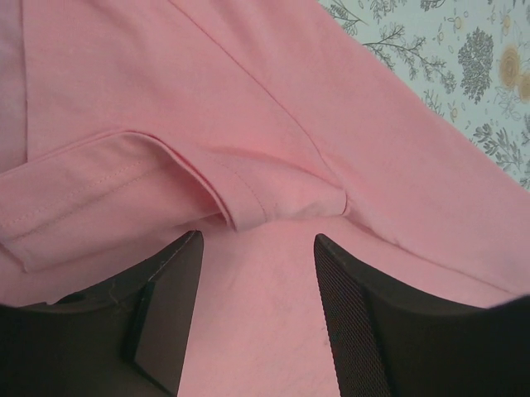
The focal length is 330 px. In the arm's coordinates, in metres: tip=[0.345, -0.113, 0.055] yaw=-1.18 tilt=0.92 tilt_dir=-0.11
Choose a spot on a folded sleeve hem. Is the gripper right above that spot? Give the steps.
Folded sleeve hem: pixel (240, 203)
Going straight down, the gripper lands at: (220, 228)
Error right in the image ≈ -0.003 m
Error up in the image ≈ 0.016 m
Image right, in the arm's axes = (cos(yaw), sin(yaw)) = (cos(-1.18), sin(-1.18)) = (0.381, -0.925)
Image up, in the arm's axes = (-sin(yaw), cos(yaw)) = (0.925, 0.381)
Move = error right · image right + error up · image up = -0.003 · (0.381, -0.925) + 0.016 · (0.925, 0.381) = (0.014, 0.009) m
Target = tip + move = (0.345, -0.113) + (0.014, 0.009) = (0.359, -0.104) m
Length of the move = √(0.014² + 0.009²) = 0.017 m
Lined up (within 0.02 m)? 0.017 < 0.02, so yes
